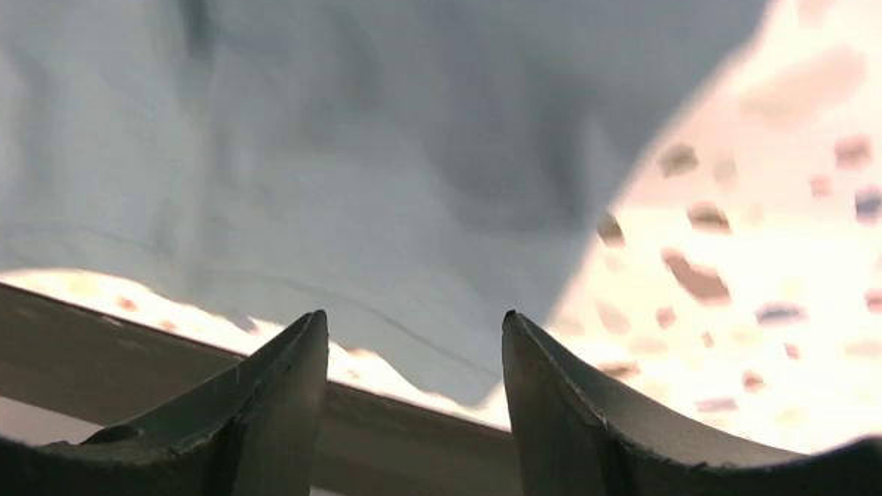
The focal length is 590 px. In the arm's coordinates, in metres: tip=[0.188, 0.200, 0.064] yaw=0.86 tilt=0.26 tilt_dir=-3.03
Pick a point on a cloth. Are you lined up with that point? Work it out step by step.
Cloth: at (366, 103)
Spot straight below the gripper: (447, 196)
Gap right in the image ~ -0.025 m
Gap up in the image ~ 0.032 m
Image right, in the arm's axes = (cos(yaw), sin(yaw)) = (cos(0.86), sin(0.86)) = (0.652, 0.758)
Image up, in the arm's axes = (-sin(yaw), cos(yaw)) = (-0.758, 0.652)
Move = gap right * image right + gap up * image up = -0.025 * (0.652, 0.758) + 0.032 * (-0.758, 0.652) = (-0.041, 0.002) m
Goal = tip + move = (0.188, 0.200) + (-0.041, 0.002) = (0.147, 0.202) m
Length of the move = sqrt((-0.041)**2 + 0.002**2) = 0.041 m
Lined up (within 0.02 m)? 0.041 >= 0.02, so no
